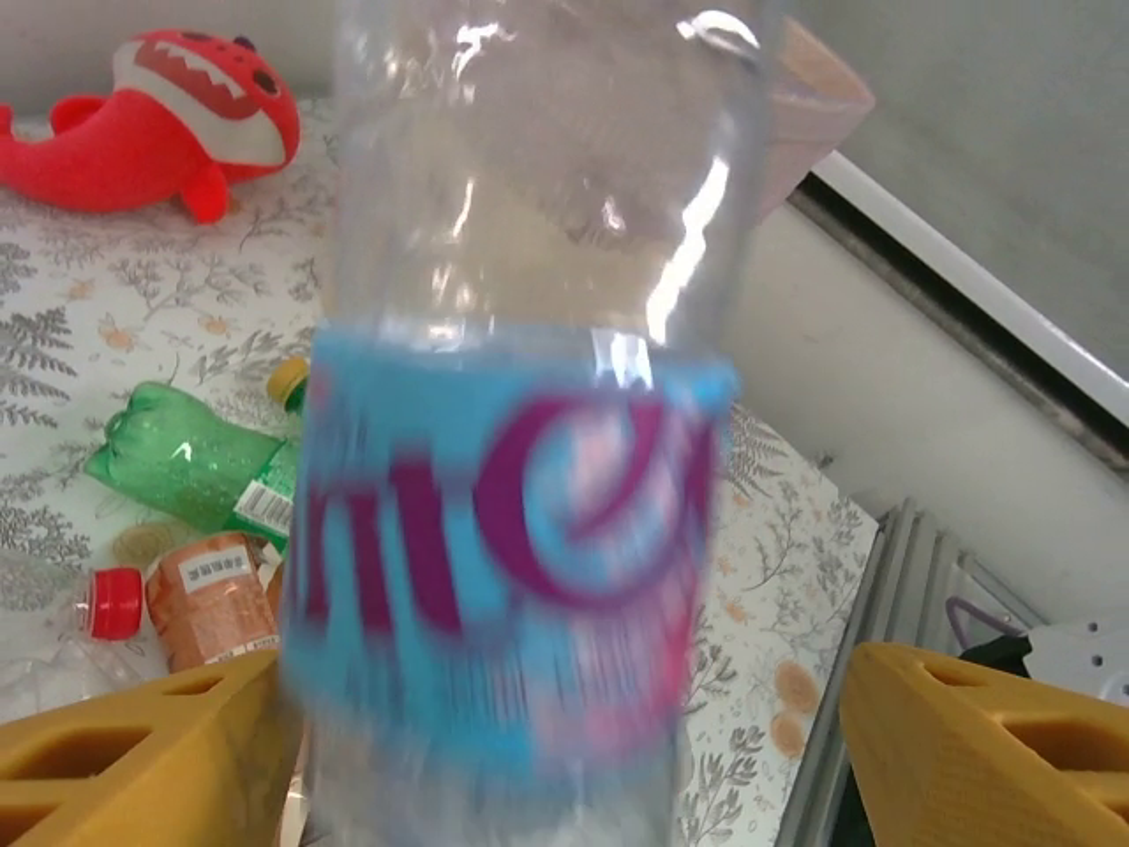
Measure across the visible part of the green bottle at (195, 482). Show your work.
Physical size ≈ 5.1 cm
Opposite edges: (180, 517), (224, 421)
Apparent size = √((224 - 180)² + (517 - 421)²) = 106 px
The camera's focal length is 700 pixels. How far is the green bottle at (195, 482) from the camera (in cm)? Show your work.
Distance = focal length · physical size / apparent size = 700 · 5.1 / 106 = 33.7 cm
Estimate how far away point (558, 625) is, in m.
0.070
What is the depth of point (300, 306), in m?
0.510
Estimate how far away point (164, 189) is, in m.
0.477
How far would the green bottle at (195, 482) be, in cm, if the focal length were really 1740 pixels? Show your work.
Distance = focal length · physical size / apparent size = 1740 · 5.1 / 106 = 83.7 cm
